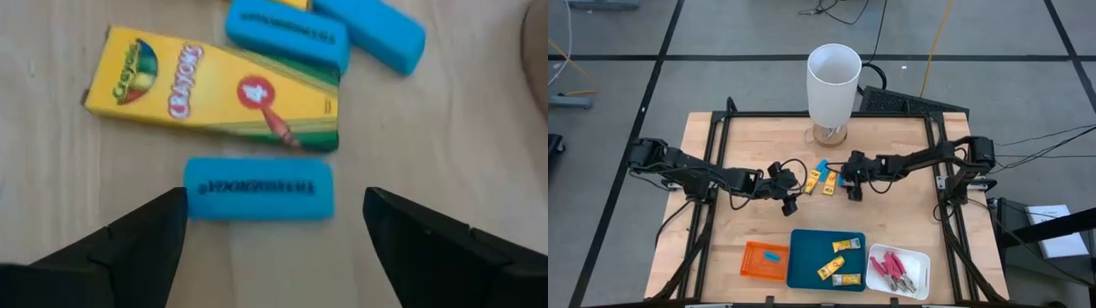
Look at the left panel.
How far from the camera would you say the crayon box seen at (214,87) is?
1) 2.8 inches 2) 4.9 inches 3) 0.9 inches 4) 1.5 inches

2

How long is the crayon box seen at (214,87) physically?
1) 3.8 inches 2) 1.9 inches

1

